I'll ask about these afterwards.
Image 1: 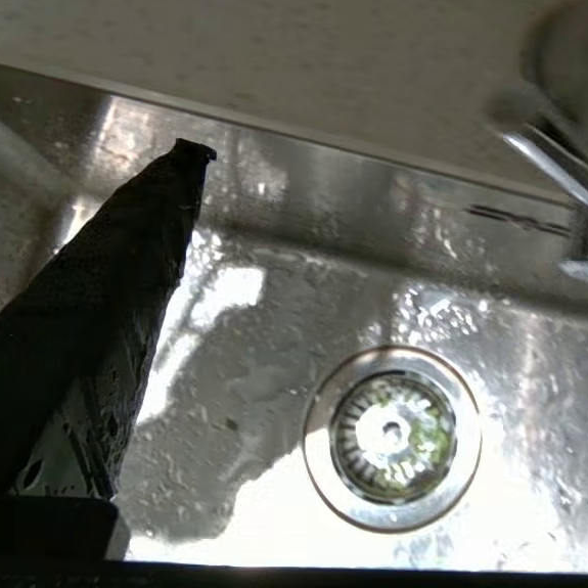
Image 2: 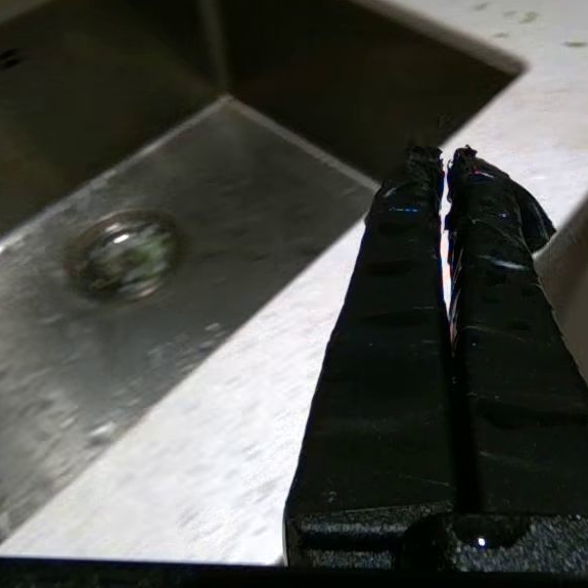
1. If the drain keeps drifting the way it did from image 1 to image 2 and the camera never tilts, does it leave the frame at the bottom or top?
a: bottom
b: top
b
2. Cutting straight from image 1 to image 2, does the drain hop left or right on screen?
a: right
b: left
b
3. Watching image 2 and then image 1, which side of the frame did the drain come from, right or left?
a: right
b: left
b
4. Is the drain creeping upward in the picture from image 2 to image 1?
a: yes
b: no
b
